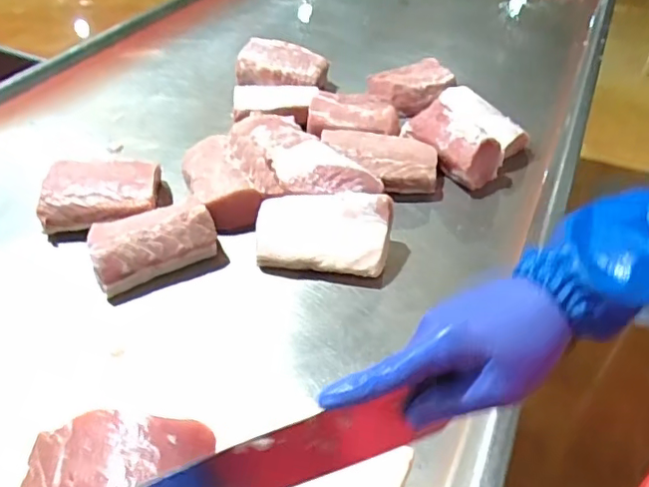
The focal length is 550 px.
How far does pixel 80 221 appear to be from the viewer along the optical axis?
2.648ft

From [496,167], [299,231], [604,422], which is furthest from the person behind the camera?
[604,422]

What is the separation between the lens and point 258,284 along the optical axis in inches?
29.82

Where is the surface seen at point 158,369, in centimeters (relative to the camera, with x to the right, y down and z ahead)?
(-19.6, 14.8, 65.1)

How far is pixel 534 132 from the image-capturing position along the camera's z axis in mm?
1007

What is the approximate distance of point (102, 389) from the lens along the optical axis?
0.622 m

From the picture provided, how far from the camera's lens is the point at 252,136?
0.934 meters

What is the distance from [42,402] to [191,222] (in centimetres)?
28.0

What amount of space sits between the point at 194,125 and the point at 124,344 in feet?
1.760

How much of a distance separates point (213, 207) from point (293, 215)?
11.4cm

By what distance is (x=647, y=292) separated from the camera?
331mm

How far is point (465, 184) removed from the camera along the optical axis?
0.923 m

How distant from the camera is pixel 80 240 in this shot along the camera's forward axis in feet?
2.632

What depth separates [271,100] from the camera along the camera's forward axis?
1.088 m

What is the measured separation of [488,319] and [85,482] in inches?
11.17

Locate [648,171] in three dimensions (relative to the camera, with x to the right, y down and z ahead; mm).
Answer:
(1347, -300, 2300)

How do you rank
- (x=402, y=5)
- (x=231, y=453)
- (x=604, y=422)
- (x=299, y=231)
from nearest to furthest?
1. (x=231, y=453)
2. (x=299, y=231)
3. (x=604, y=422)
4. (x=402, y=5)

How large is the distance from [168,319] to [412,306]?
0.316 m

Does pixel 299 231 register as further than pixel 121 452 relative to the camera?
Yes

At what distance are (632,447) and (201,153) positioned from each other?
3.195ft

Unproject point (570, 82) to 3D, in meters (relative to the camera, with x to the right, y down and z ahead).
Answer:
(0.511, -0.334, 1.148)
